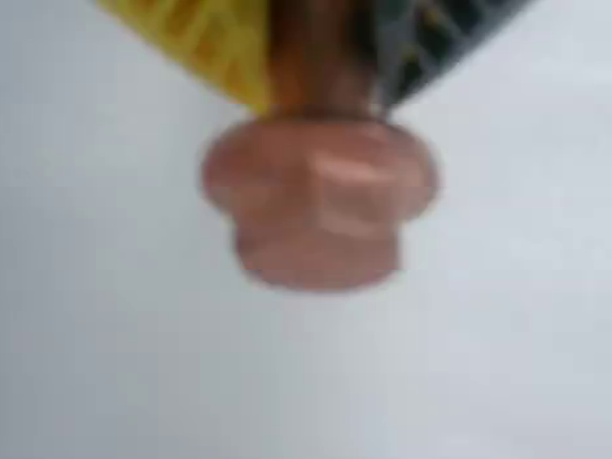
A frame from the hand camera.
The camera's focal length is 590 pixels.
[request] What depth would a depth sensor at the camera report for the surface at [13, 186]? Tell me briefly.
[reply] The range from the camera to the surface at [13, 186] is 0.173 m.
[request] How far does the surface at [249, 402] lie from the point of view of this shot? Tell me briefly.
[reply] Looking through the camera, the surface at [249, 402] is about 0.184 m away.
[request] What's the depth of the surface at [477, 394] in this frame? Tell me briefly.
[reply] The surface at [477, 394] has a depth from the camera of 0.181 m.
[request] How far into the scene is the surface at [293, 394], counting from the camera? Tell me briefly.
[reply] In camera coordinates, the surface at [293, 394] has a depth of 0.183 m.
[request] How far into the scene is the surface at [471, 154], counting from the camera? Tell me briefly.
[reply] The depth of the surface at [471, 154] is 0.167 m.
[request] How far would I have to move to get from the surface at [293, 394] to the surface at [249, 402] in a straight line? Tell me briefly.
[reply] The real-world distance between the surface at [293, 394] and the surface at [249, 402] is approximately 0.014 m.
